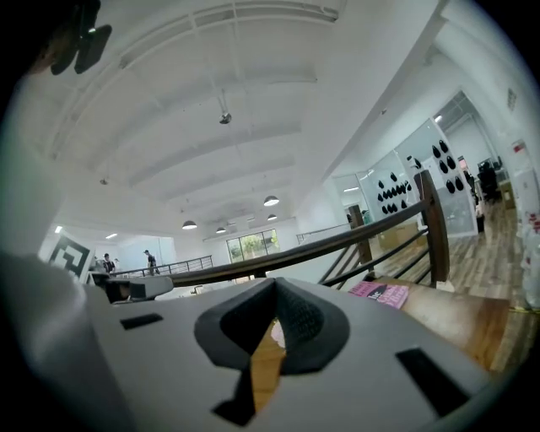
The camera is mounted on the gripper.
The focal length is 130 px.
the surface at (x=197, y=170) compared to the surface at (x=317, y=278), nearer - the surface at (x=317, y=278)
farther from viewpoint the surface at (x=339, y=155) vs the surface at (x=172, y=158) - the surface at (x=172, y=158)
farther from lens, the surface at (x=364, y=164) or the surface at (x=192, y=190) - the surface at (x=192, y=190)
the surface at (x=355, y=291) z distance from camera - 0.5 metres
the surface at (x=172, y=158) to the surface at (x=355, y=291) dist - 4.2 metres
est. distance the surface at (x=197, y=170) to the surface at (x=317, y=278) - 4.1 metres
